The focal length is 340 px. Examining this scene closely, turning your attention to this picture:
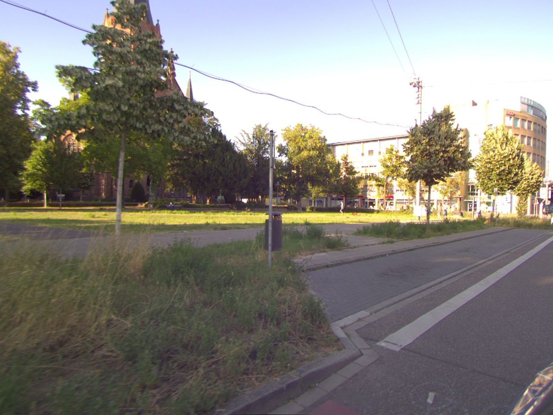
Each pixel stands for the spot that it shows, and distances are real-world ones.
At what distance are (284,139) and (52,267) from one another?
59.3m

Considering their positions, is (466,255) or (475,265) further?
(466,255)

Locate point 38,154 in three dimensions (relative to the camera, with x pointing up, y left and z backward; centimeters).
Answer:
(501, 2348, -3352)

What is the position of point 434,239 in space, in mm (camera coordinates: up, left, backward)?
(-1260, -6401, -13963)

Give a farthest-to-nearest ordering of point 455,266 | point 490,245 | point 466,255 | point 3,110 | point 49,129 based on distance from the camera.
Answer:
1. point 3,110
2. point 490,245
3. point 466,255
4. point 455,266
5. point 49,129

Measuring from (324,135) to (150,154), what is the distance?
31088 millimetres

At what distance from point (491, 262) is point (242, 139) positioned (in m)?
51.6

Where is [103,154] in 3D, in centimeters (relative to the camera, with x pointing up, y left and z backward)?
(536, 1820, -3587)

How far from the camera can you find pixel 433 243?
12964 millimetres

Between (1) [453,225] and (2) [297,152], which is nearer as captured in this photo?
(1) [453,225]

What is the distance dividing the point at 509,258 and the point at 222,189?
40.3 m

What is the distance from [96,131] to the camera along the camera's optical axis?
6.54m

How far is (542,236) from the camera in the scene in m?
18.4

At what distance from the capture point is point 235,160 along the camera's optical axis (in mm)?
48757

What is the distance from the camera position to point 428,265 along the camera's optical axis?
8.62 meters

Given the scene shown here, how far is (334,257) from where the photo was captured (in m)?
8.63

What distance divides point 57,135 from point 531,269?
10.9 m

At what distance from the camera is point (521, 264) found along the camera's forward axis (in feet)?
30.2

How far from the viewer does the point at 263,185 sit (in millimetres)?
56620

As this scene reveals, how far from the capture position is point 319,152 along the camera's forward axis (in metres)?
58.2

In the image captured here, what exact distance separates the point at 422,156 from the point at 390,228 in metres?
5.43

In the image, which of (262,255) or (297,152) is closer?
(262,255)

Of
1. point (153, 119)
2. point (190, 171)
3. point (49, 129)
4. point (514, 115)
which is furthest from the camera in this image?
point (514, 115)
